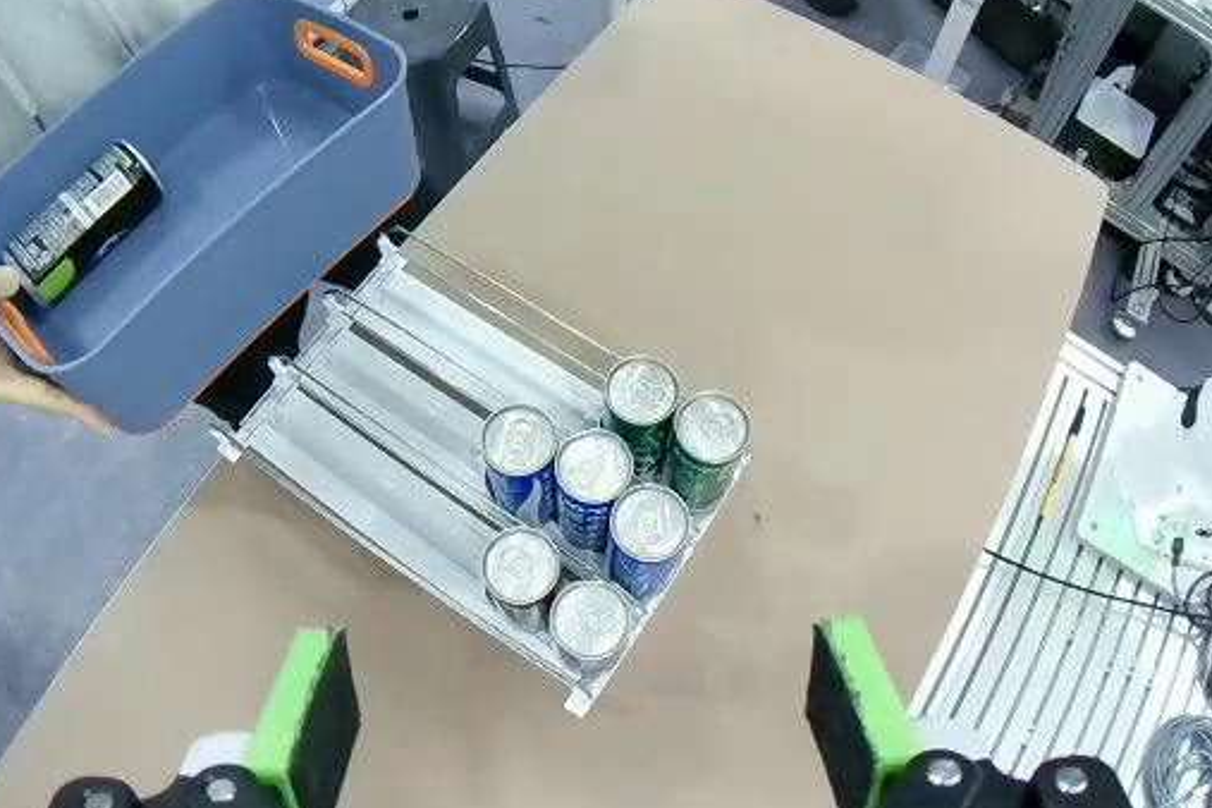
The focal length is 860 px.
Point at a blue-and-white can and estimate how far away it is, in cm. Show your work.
Pixel: (646, 531)
Opposite edges: (611, 540), (685, 546)
Apparent size = √((685 - 611)² + (546 - 540)²) = 74 px
True size ≈ 4.7 cm
Depth = focal length × true size / apparent size = 860 × 4.7 / 74 = 54.6 cm
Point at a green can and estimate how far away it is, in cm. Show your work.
Pixel: (711, 426)
Opposite edges: (671, 447), (742, 457)
Apparent size = √((742 - 671)² + (457 - 447)²) = 72 px
True size ≈ 4.8 cm
Depth = focal length × true size / apparent size = 860 × 4.8 / 72 = 57.3 cm
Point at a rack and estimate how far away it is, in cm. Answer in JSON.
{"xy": [366, 426], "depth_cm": 71.2}
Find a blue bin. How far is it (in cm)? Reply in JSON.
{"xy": [264, 113], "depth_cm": 63.6}
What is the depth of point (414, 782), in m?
0.594
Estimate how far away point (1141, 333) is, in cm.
178.0
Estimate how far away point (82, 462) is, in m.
1.619
